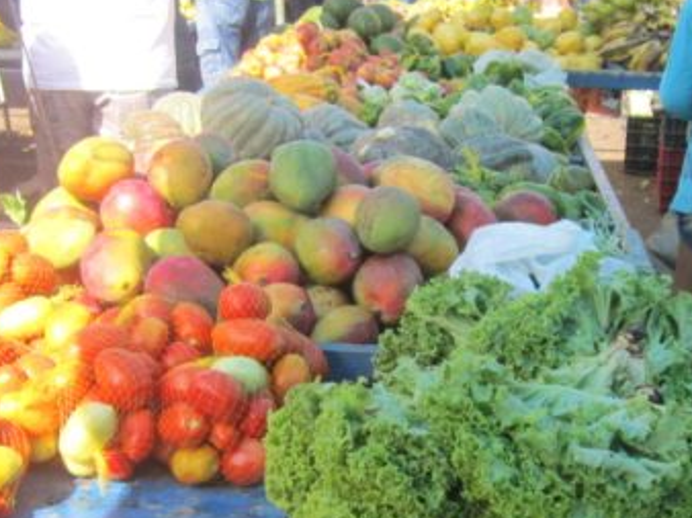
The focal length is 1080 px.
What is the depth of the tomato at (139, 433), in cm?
224.0
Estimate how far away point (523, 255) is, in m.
2.79
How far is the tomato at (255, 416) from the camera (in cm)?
225.4
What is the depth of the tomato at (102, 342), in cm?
225.6
